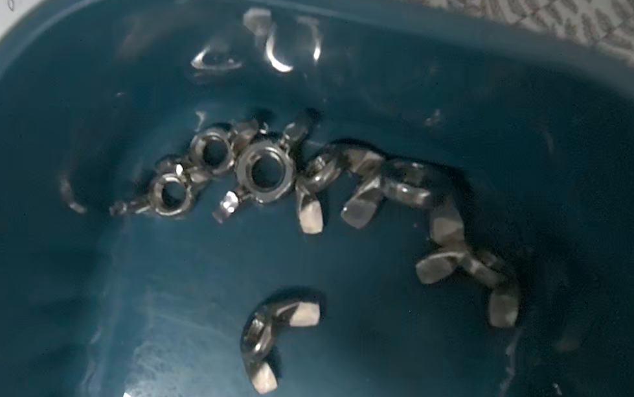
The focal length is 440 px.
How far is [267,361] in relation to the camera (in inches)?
5.65

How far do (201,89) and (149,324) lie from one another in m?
0.076

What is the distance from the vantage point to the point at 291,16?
0.090 metres

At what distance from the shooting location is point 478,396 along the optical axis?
0.469 ft

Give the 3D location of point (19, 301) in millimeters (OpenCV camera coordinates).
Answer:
(-84, 27, 113)

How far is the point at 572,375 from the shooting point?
0.407 ft

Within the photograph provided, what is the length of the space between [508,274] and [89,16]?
5.10 inches

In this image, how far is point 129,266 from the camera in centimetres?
14.6

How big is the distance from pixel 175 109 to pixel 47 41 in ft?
0.165

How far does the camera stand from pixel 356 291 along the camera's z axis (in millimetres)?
145

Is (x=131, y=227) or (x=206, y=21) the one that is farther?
(x=131, y=227)

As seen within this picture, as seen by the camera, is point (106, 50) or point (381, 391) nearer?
point (106, 50)

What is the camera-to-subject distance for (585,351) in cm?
12.1

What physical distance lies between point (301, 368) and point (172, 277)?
5.2 cm

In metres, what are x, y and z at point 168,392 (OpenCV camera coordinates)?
(-0.052, 0.063, 0.144)

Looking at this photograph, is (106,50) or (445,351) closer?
(106,50)

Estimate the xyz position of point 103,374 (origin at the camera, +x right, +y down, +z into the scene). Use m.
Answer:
(-0.076, 0.058, 0.144)

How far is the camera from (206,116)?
144 millimetres

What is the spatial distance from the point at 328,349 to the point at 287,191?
5.1 cm

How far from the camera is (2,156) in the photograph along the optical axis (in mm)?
97
